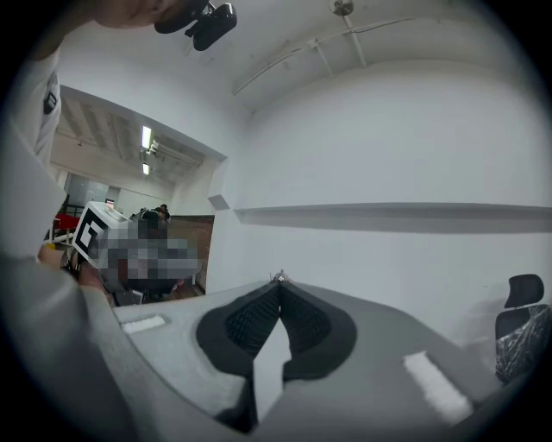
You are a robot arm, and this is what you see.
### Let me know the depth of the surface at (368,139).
approx. 0.627 meters

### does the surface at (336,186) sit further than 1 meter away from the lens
no

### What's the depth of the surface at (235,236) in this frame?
approx. 1.347 meters

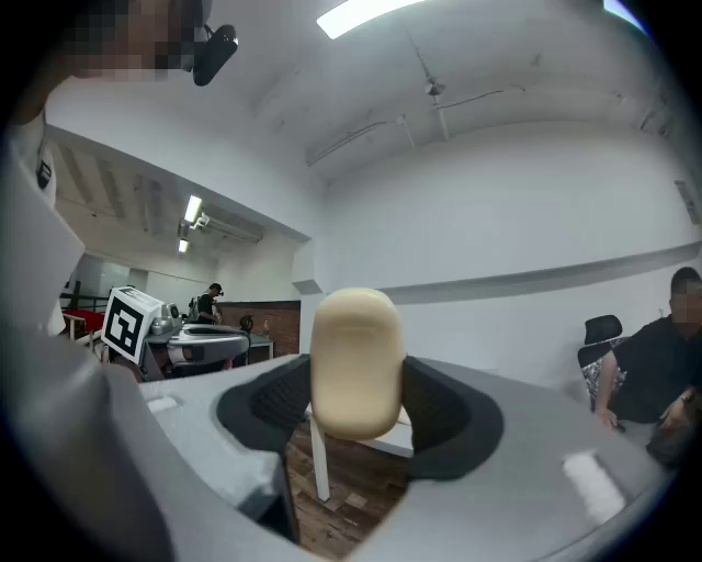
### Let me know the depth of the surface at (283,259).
approx. 2.332 meters

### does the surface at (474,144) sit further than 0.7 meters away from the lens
yes

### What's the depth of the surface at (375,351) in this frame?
approx. 0.088 meters

